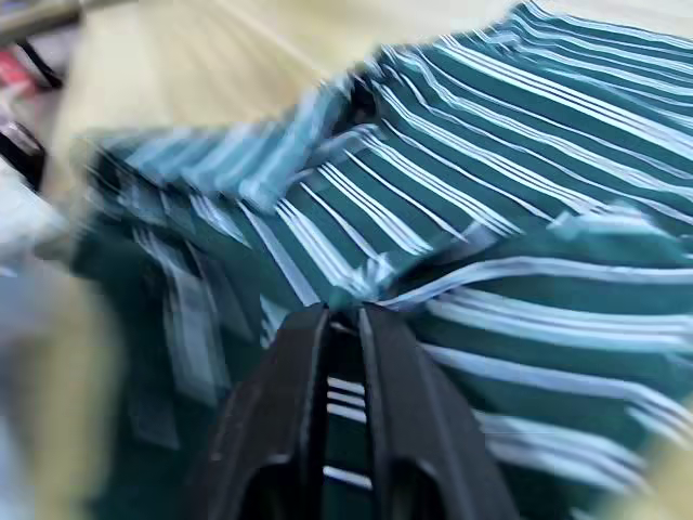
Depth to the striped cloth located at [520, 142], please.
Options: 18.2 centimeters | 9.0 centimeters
18.2 centimeters

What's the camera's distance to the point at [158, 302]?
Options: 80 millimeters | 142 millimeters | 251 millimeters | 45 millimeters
142 millimeters

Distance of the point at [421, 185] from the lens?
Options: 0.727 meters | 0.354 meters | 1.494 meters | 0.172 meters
0.172 meters

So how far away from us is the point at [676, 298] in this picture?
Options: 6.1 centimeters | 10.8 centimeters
10.8 centimeters

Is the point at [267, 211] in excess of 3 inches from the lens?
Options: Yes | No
Yes

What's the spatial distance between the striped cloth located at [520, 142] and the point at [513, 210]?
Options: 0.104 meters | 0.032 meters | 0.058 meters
0.058 meters

